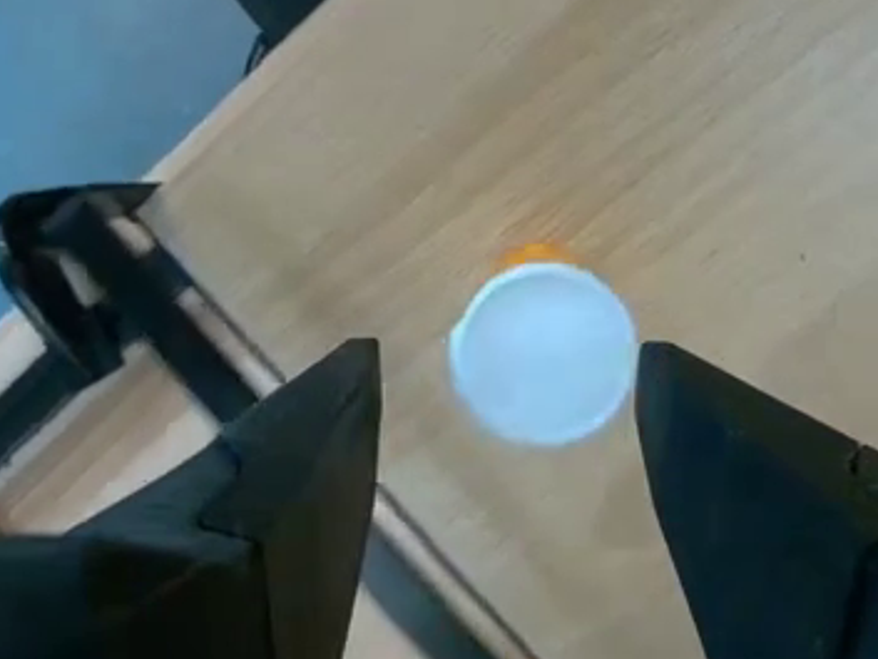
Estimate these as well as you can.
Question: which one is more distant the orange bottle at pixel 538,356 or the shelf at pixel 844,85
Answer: the shelf

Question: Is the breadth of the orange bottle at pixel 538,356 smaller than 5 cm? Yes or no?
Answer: yes

